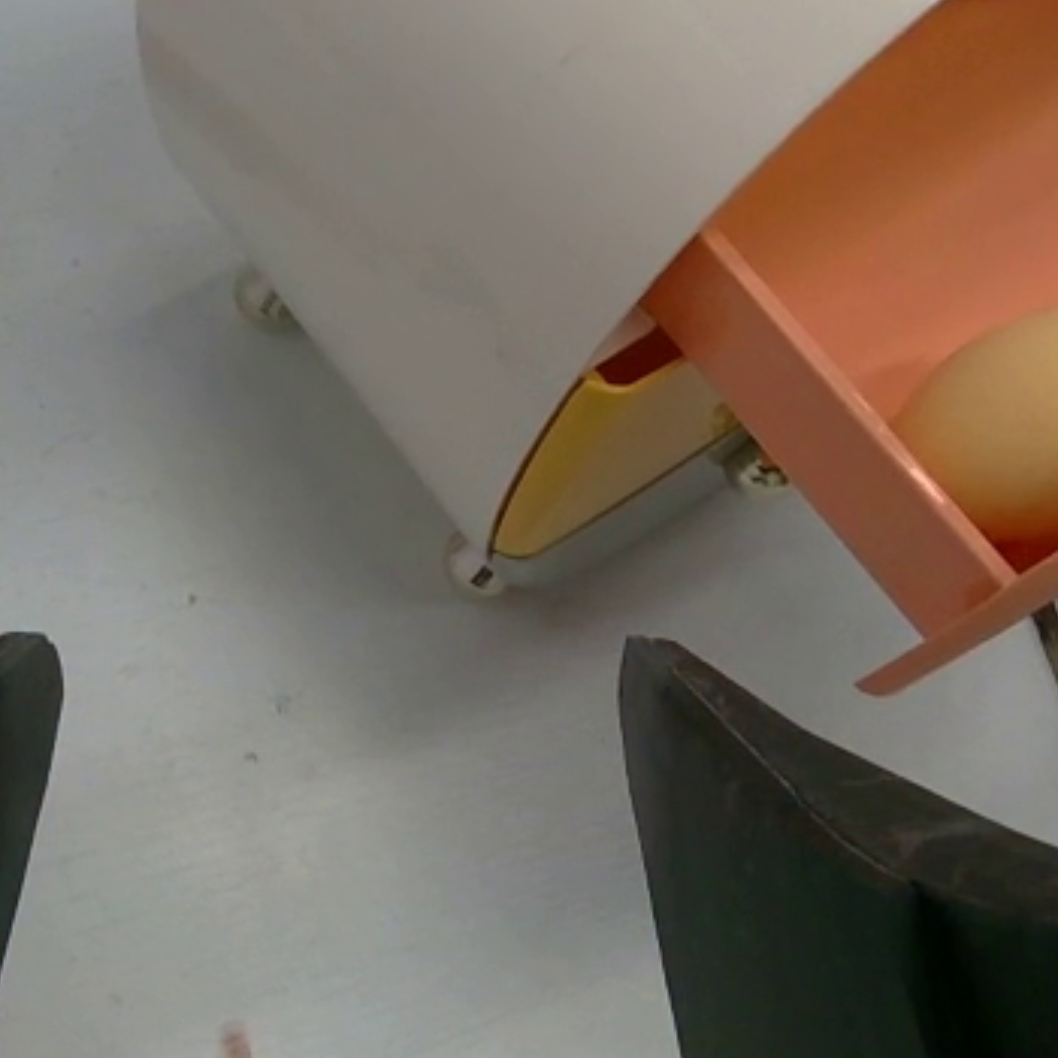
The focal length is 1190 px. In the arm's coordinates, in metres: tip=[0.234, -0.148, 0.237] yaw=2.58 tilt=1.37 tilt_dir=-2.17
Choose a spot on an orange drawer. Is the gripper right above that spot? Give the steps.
Orange drawer: at (1005, 128)
Spot straight below the gripper: (222, 935)
Gap right in the picture ≈ 0.161 m
Gap up in the picture ≈ 0.159 m
Picture right, in the arm's axes = (cos(yaw), sin(yaw)) = (cos(2.58), sin(2.58)) = (-0.846, 0.533)
Picture up, in the arm's axes = (-sin(yaw), cos(yaw)) = (-0.533, -0.846)
Move = gap right × picture right + gap up × picture up = 0.161 × (-0.846, 0.533) + 0.159 × (-0.533, -0.846) = (-0.221, -0.049) m
Target = tip + move = (0.234, -0.148) + (-0.221, -0.049) = (0.013, -0.197) m
Distance to move = √((-0.221)² + (-0.049)²) = 0.226 m
Lined up (within 0.02 m)? 0.226 ≥ 0.02, so no
